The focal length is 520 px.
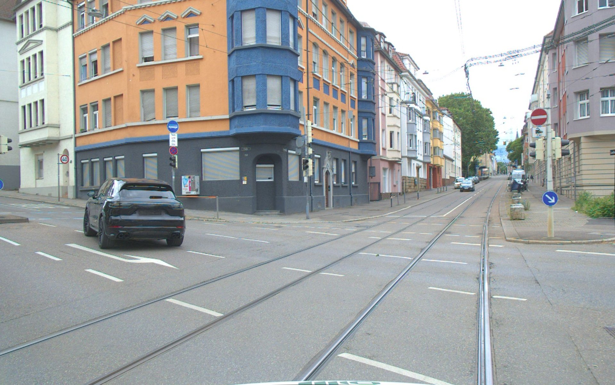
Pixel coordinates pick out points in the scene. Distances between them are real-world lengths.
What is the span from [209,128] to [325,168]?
9.50 metres

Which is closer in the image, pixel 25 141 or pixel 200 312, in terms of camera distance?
pixel 200 312

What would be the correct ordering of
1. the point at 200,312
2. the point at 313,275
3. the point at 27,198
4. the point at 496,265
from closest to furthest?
the point at 200,312 < the point at 313,275 < the point at 496,265 < the point at 27,198

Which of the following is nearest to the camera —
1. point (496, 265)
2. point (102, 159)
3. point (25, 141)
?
point (496, 265)

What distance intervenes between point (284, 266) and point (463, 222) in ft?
45.4

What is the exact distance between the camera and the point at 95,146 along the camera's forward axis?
112 feet

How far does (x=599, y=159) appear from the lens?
1338 inches

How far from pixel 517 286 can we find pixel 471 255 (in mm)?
3857

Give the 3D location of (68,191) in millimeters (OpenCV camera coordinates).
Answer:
(-17712, 119, 37545)

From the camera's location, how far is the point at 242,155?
28.4 m

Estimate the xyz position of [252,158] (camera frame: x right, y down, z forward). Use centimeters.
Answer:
(-326, -162, 2825)

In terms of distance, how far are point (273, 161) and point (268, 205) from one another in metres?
2.38

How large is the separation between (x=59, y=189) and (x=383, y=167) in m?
29.0

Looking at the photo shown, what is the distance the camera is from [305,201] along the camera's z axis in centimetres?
3169

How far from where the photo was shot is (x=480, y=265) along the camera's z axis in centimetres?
1060

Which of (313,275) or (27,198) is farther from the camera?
(27,198)

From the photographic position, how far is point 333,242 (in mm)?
15359

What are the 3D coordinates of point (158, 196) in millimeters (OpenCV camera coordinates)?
(-3551, 155, 11944)

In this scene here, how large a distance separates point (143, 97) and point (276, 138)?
29.9 ft

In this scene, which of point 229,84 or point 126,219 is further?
point 229,84

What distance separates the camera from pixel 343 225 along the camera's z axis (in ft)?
70.8

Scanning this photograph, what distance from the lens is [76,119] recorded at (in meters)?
36.1

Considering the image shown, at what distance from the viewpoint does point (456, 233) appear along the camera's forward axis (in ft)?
58.2
